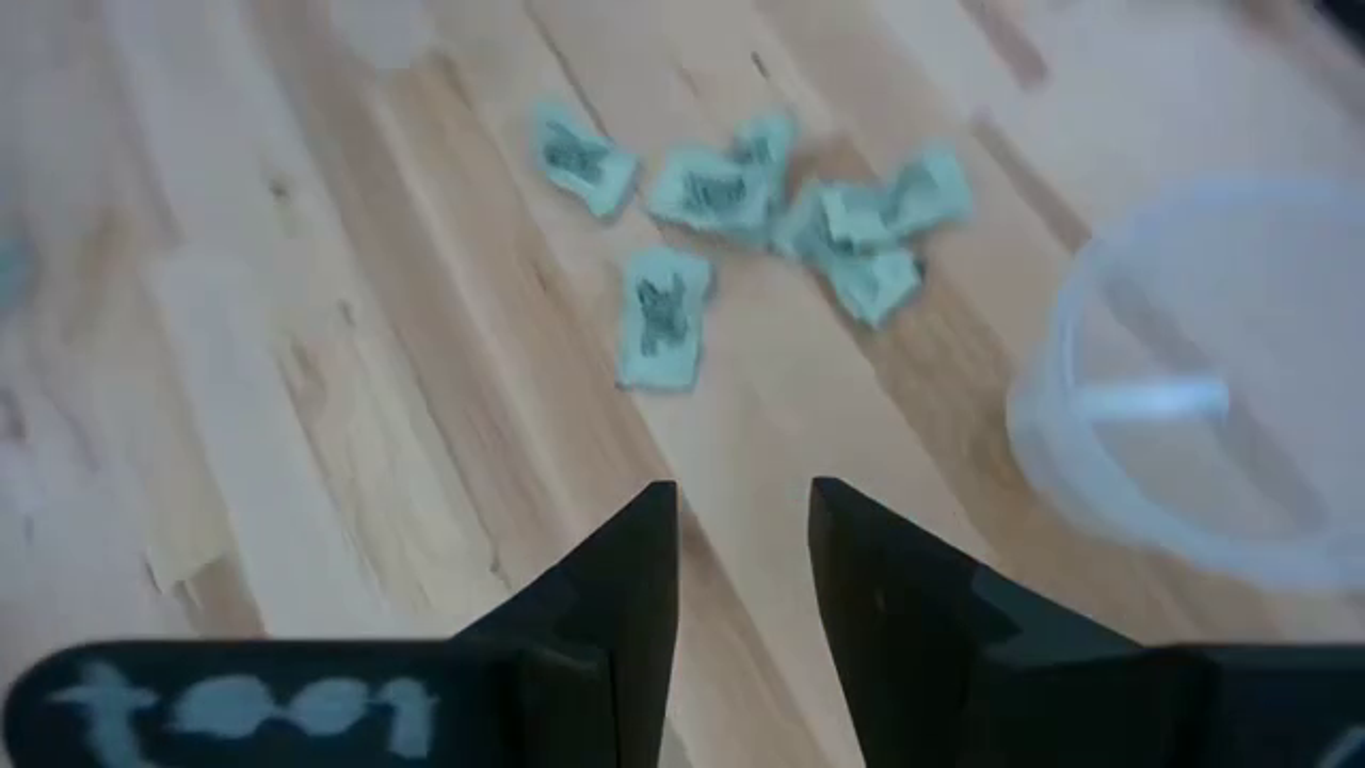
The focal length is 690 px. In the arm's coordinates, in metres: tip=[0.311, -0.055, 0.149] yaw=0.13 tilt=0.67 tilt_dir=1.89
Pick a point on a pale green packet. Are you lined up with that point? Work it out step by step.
Pale green packet: at (585, 163)
Where the gripper would land if lowered straight down: (780, 569)
Error right in the picture ≈ -0.078 m
Error up in the picture ≈ 0.175 m
Picture right, in the arm's axes = (cos(yaw), sin(yaw)) = (cos(0.13), sin(0.13)) = (0.992, 0.130)
Picture up, in the arm's axes = (-sin(yaw), cos(yaw)) = (-0.130, 0.992)
Move = error right * picture right + error up * picture up = -0.078 * (0.992, 0.130) + 0.175 * (-0.130, 0.992) = (-0.100, 0.163) m
Goal = tip + move = (0.311, -0.055) + (-0.100, 0.163) = (0.211, 0.108) m
Distance to move = sqrt((-0.100)^2 + 0.163^2) = 0.191 m
Lined up (within 0.02 m)? 0.191 >= 0.02, so no
